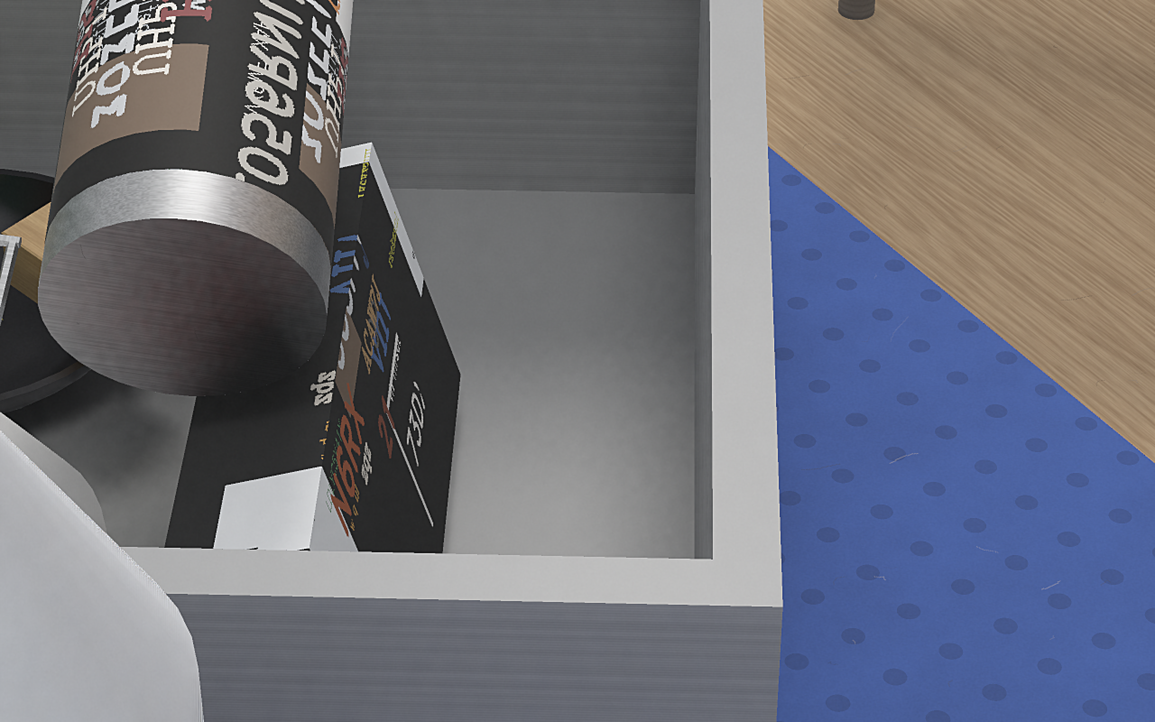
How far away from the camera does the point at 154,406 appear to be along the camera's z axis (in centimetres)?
91.5

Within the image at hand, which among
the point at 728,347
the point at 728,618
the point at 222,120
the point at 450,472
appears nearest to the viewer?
the point at 728,618

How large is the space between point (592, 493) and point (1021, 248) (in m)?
1.218

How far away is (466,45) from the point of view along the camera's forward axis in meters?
0.973

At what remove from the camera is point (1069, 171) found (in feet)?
6.996

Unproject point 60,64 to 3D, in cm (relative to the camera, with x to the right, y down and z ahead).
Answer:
(-16.8, -9.7, 98.2)

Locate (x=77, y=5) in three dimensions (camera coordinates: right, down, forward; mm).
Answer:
(-161, -114, 968)

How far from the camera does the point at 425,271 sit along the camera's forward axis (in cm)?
97.0

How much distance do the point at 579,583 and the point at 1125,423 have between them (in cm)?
135.0

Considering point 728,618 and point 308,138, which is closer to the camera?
point 728,618

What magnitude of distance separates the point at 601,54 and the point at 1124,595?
0.826 ft

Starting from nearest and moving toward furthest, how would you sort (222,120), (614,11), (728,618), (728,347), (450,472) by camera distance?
(728,618) → (728,347) → (222,120) → (450,472) → (614,11)

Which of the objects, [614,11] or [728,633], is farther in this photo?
[614,11]

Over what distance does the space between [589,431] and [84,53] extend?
220 mm

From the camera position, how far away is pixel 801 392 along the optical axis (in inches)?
36.44

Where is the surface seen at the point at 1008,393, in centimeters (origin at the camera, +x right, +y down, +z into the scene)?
(13.2, 1.0, 92.5)

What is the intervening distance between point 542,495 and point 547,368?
0.060 meters

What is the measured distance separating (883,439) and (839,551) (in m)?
0.054

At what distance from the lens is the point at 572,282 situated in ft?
3.167

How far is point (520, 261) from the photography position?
3.198 feet

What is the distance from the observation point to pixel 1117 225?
6.823 feet

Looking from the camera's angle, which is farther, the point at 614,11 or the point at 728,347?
the point at 614,11

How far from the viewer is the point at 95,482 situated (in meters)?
0.887
